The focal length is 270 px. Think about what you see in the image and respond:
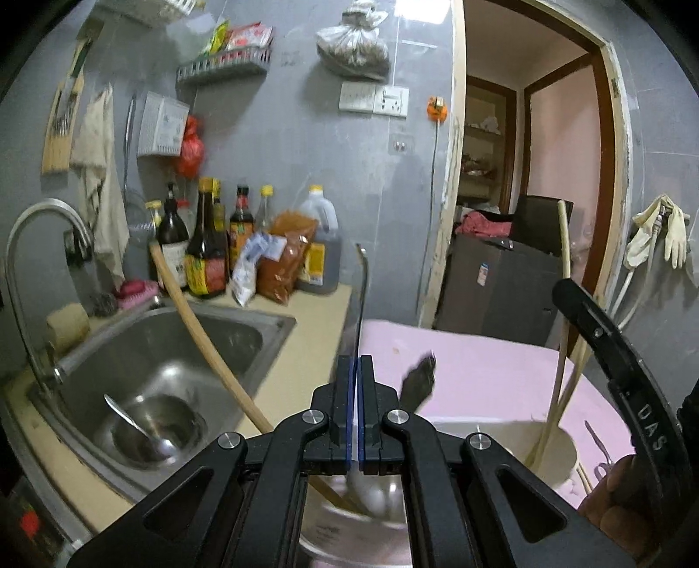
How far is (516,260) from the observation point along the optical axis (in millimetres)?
1013

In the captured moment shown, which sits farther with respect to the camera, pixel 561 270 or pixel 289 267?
pixel 561 270

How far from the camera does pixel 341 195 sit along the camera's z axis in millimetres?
645

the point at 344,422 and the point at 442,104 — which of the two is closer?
the point at 344,422

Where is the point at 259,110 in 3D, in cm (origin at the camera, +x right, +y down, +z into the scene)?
(-24.8, -49.9, 57.0)

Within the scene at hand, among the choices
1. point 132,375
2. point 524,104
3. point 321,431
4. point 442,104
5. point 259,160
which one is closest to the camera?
point 321,431

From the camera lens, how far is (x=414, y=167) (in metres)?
0.607

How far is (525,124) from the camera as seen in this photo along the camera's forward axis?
1353 millimetres

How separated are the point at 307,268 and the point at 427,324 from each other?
392 millimetres

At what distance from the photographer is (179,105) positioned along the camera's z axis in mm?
435

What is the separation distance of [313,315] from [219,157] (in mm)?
530

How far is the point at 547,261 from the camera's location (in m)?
1.022

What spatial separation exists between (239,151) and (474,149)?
71.13 inches

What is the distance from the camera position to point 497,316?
1107 mm

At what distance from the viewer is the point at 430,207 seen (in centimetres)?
64.2

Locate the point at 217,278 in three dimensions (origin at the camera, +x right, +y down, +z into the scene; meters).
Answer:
(-0.293, -0.035, 0.539)

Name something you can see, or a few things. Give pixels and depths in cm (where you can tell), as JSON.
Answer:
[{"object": "metal spoon", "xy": [362, 301]}, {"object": "steel sink", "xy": [166, 349], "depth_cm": 48.2}, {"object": "pink table", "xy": [480, 367], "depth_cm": 40.7}, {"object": "white utensil holder", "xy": [489, 426], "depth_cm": 14.9}, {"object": "beige counter", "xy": [318, 331], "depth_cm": 47.9}, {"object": "long wooden handle", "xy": [196, 323]}]

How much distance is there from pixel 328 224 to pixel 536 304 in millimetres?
1094
